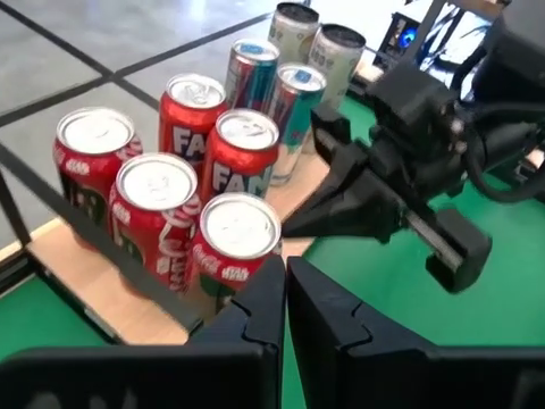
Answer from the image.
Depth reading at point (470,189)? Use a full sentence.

Looking through the camera, point (470,189) is about 64.5 cm away.

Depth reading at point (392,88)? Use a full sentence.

Looking through the camera, point (392,88) is about 24.3 cm away.

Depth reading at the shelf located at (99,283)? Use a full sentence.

Looking through the camera, the shelf located at (99,283) is about 31.2 cm away.

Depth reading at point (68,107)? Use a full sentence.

Looking through the camera, point (68,107) is about 162.0 cm away.

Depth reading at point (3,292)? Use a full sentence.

Looking through the camera, point (3,292) is about 31.2 cm away.

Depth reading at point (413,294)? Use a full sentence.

Looking through the camera, point (413,294) is about 45.9 cm away.

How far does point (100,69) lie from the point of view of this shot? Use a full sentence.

The depth of point (100,69) is 184.6 cm.

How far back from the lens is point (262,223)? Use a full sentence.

Point (262,223) appears at a camera distance of 24.6 cm.

